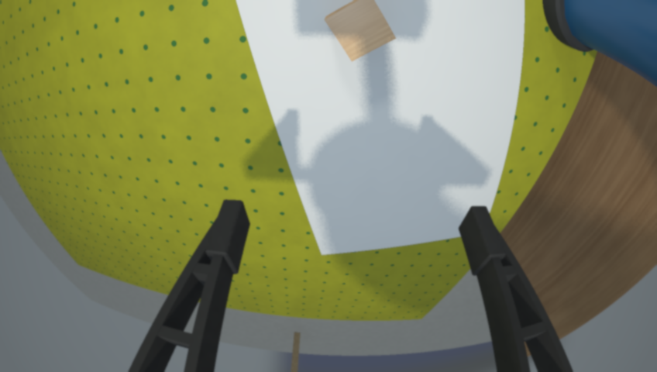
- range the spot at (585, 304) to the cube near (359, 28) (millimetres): 599
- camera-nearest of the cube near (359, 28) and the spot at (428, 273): cube near (359, 28)
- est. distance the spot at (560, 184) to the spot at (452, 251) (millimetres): 340
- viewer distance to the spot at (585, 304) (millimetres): 297
